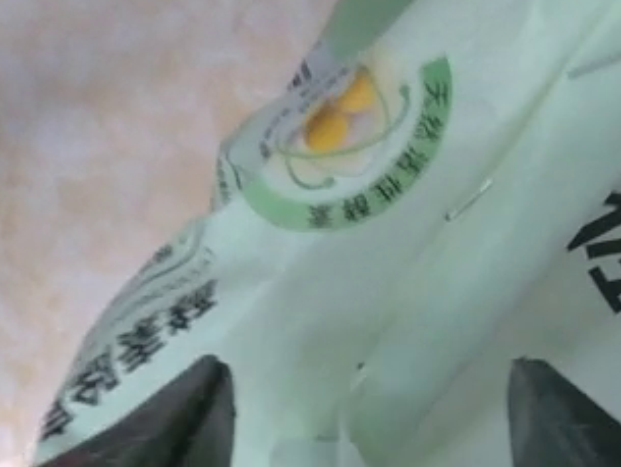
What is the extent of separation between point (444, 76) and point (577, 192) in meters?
0.032

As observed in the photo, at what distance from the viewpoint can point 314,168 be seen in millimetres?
168

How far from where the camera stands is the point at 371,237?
0.165 meters

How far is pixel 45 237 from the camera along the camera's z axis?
0.392m

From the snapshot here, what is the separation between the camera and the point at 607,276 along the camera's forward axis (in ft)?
0.636

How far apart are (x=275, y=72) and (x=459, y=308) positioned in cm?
21.7

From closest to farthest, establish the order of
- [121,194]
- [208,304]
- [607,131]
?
[607,131] → [208,304] → [121,194]

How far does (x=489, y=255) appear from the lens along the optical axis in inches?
6.28

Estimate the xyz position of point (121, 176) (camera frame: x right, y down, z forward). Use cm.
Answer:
(-7.8, -2.4, 38.1)

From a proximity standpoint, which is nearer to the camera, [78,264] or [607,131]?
[607,131]

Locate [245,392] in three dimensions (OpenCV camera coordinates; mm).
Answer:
(-12, 31, 171)

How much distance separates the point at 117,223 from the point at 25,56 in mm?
85

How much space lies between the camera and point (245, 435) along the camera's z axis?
172 millimetres

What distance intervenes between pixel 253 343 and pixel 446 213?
0.146 ft

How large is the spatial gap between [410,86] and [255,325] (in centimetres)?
5.4

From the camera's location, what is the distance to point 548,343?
0.628ft

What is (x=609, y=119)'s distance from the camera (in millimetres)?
151

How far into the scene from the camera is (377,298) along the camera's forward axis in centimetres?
16.8

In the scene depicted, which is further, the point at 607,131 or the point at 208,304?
the point at 208,304

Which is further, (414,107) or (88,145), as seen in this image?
(88,145)

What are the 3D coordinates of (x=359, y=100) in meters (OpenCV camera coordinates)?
(0.010, -0.025, 0.168)

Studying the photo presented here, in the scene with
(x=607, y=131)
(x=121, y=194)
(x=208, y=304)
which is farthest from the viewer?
(x=121, y=194)
